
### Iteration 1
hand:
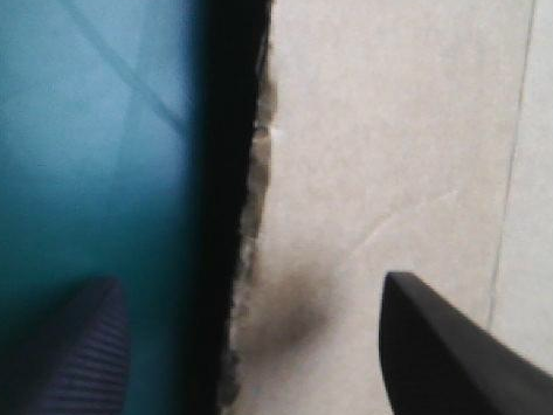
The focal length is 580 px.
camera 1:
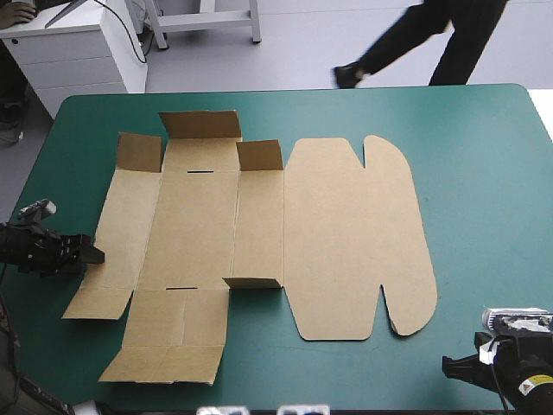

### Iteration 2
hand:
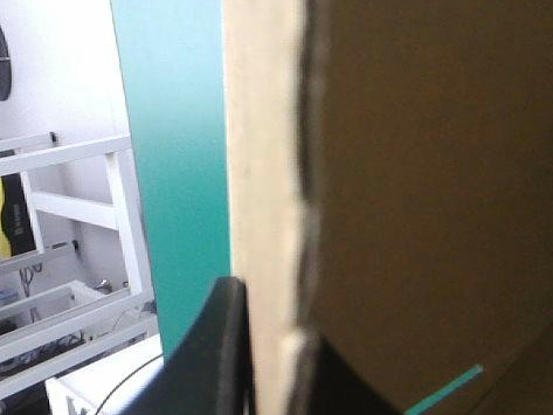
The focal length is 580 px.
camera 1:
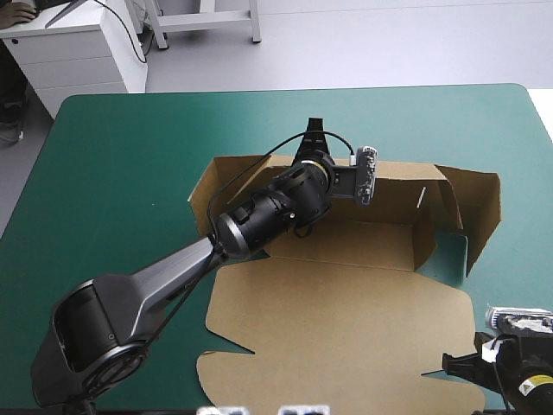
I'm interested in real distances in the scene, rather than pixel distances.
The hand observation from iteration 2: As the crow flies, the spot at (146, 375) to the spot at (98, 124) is 140.8 cm.
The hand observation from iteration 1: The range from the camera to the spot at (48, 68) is 10.6 cm.
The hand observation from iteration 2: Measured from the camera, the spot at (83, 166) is 267.0 cm away.
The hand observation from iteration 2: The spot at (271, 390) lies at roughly 8.9 cm from the camera.
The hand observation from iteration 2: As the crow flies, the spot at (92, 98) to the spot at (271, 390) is 267.1 cm.
